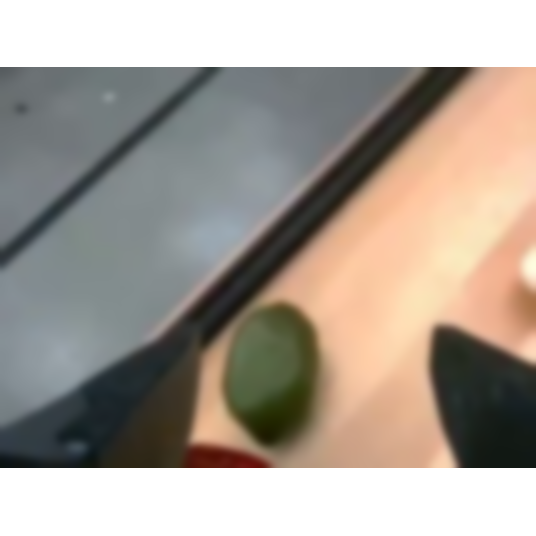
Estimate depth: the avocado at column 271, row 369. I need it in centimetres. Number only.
26.5
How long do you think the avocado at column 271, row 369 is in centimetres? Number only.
7.8
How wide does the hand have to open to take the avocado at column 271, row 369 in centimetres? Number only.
4.7
